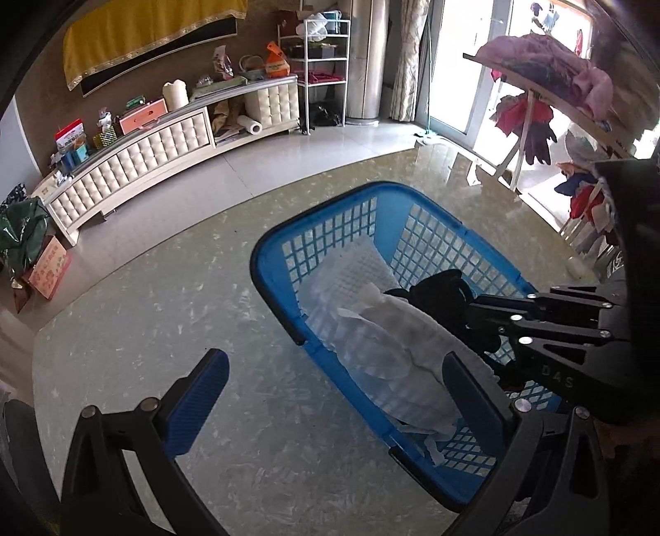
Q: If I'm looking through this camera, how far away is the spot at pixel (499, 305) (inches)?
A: The camera sees the spot at pixel (499, 305) at a depth of 6.3 in.
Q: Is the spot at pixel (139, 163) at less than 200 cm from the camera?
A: yes
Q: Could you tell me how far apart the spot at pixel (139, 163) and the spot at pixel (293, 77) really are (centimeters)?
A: The spot at pixel (293, 77) lies at a distance from the spot at pixel (139, 163) of about 98.8 cm.
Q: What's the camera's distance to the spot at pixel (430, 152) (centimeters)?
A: The distance from the camera to the spot at pixel (430, 152) is 55.8 cm.
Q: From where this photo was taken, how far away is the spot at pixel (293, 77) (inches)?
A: The camera is separated from the spot at pixel (293, 77) by 44.0 in.
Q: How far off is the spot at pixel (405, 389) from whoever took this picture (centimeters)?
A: From the lens, the spot at pixel (405, 389) is about 19.3 cm away.
